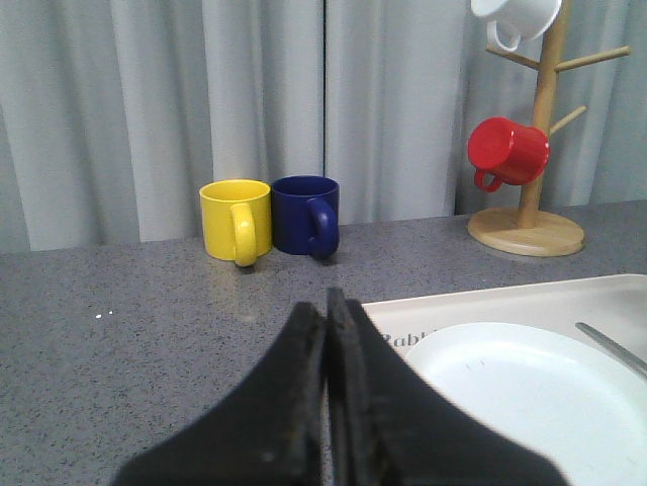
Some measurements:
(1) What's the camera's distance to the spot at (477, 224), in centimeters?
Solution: 69.8 cm
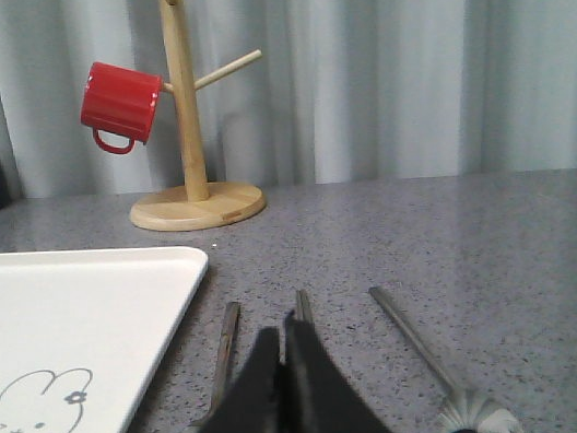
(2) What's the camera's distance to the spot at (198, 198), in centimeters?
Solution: 59.5 cm
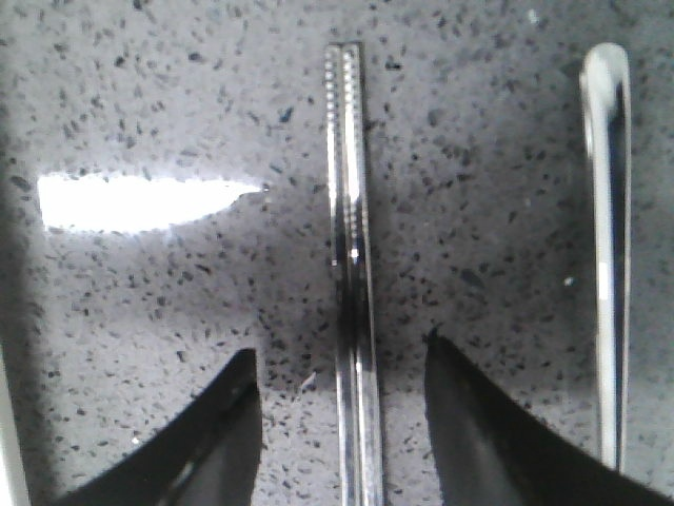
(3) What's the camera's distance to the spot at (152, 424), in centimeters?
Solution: 13.8 cm
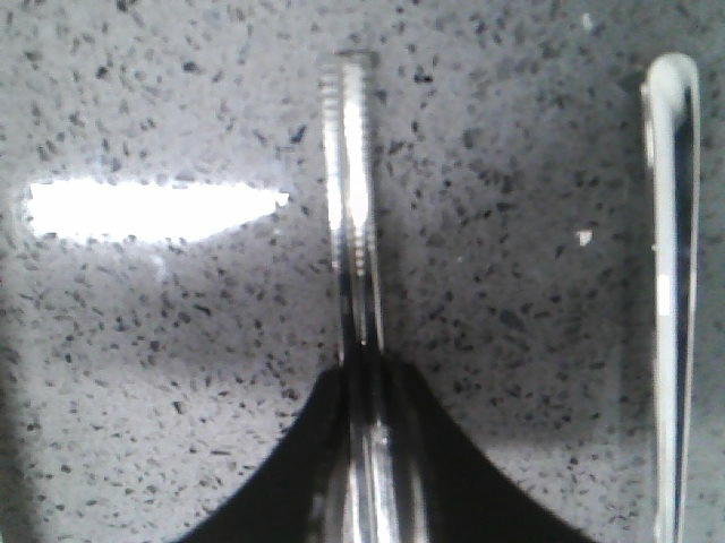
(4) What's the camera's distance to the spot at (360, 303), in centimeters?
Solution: 11.4 cm
